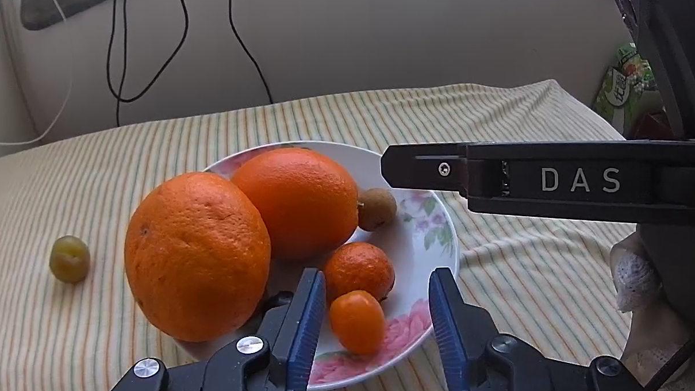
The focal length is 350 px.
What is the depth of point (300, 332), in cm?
8.2
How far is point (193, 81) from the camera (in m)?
0.42
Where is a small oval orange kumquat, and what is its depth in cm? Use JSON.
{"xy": [357, 321], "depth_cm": 14.2}
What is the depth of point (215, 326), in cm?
11.7
